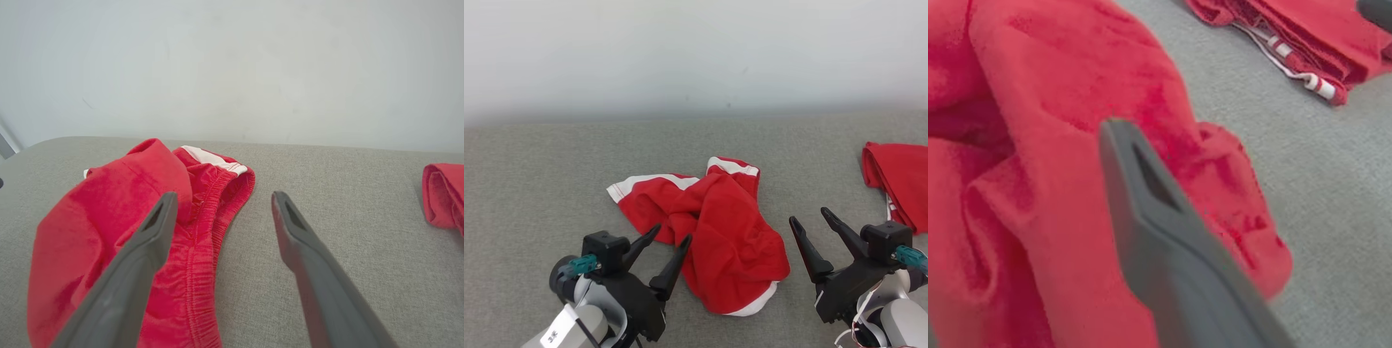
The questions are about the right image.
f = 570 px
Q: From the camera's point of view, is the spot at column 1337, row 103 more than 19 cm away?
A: yes
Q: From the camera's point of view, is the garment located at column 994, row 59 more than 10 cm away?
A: yes
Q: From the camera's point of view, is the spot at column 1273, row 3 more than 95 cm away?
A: no
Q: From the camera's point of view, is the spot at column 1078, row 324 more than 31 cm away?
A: no
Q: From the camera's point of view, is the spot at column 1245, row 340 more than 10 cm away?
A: no
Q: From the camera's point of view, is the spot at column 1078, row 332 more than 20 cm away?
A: no
